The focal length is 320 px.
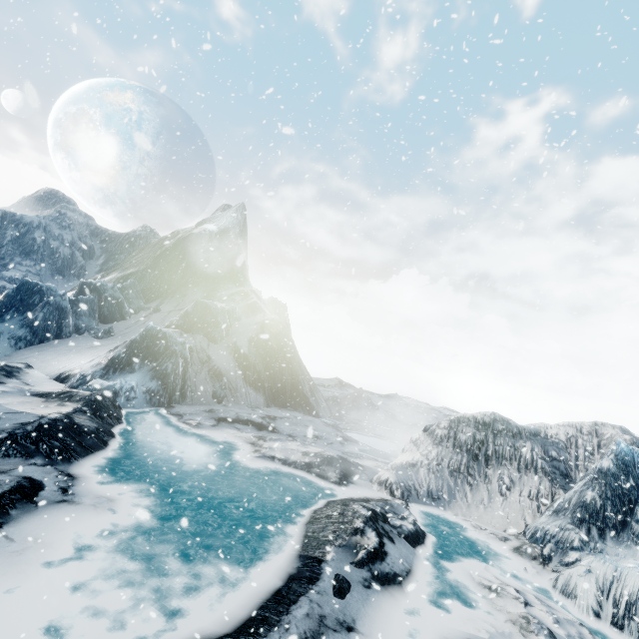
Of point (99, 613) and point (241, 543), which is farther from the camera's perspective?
point (241, 543)

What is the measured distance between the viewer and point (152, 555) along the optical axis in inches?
331

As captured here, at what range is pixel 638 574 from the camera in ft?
33.2

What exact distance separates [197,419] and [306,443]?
777 cm

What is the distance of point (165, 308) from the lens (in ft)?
141

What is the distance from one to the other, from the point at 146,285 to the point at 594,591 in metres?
51.1

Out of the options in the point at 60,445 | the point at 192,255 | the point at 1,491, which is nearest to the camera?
the point at 1,491

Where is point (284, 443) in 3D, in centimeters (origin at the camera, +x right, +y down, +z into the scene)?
(-226, 791, 2033)

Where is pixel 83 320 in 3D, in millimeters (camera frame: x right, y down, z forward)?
(-25567, 162, 34594)

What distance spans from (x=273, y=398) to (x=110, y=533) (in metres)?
25.8

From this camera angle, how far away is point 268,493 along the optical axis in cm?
1385

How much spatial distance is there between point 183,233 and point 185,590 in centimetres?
5757

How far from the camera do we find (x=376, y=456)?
24.6 metres

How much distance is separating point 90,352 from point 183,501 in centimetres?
2377

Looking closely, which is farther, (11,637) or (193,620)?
(193,620)

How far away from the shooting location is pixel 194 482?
13.4 meters

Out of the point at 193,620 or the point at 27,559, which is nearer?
the point at 193,620

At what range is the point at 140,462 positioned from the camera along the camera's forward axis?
46.3 ft

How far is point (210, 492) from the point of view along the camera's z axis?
12.8m

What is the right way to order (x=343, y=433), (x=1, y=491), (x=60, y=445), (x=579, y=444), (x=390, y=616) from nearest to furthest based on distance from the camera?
(x=390, y=616), (x=1, y=491), (x=60, y=445), (x=579, y=444), (x=343, y=433)

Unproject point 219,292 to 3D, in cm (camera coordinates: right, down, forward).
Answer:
(-1465, -401, 4666)

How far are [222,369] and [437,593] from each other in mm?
26508

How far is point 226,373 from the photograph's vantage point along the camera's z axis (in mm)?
32062
